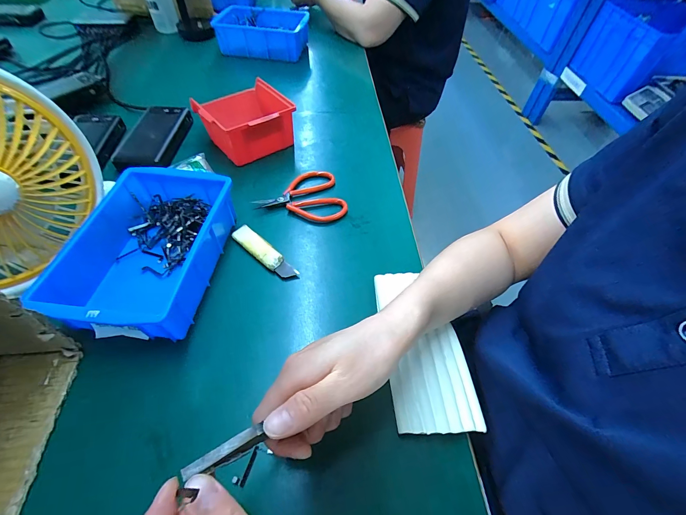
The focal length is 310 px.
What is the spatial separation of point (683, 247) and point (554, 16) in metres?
2.369

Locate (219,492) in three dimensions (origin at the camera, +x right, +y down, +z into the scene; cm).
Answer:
(-6.5, 12.3, 16.3)

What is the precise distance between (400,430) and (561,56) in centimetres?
232.4

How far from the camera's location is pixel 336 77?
74.1cm

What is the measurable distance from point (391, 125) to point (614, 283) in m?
0.979

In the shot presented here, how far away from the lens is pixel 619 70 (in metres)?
1.500

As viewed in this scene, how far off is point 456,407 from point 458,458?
0.133 ft

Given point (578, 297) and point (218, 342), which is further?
point (218, 342)

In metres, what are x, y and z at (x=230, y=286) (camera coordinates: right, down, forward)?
(-0.134, 0.034, 0.370)

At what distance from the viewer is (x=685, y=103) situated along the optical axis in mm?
210

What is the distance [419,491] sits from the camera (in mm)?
257

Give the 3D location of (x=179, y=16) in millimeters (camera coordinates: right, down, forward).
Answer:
(-438, -643, 832)

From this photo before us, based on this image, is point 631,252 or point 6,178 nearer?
point 631,252

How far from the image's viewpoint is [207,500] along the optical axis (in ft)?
0.520

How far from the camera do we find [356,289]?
0.373m

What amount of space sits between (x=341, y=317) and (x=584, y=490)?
0.760 feet

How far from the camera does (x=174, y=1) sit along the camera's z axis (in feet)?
2.640

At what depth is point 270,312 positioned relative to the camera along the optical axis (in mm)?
348

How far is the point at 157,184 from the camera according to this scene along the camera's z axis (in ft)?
1.328

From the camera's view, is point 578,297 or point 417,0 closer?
point 578,297

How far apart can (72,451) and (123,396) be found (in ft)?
0.164

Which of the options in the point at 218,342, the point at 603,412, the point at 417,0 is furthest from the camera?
the point at 417,0

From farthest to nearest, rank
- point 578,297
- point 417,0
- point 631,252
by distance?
point 417,0 → point 578,297 → point 631,252
